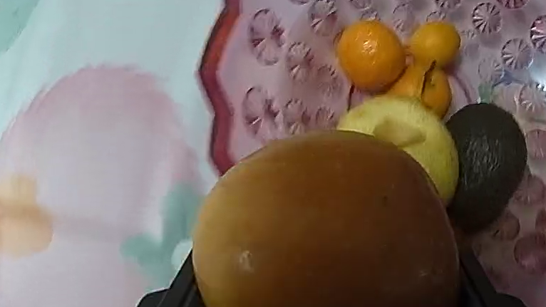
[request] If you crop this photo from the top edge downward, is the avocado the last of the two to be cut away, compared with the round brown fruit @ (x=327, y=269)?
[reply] no
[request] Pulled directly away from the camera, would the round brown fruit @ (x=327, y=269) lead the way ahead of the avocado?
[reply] no
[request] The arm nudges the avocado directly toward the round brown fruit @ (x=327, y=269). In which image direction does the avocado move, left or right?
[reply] left
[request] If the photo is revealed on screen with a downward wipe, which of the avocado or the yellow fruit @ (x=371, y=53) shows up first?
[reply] the yellow fruit
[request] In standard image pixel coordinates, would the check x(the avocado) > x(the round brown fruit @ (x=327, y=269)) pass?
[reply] yes
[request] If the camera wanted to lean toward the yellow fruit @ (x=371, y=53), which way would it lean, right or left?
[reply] right
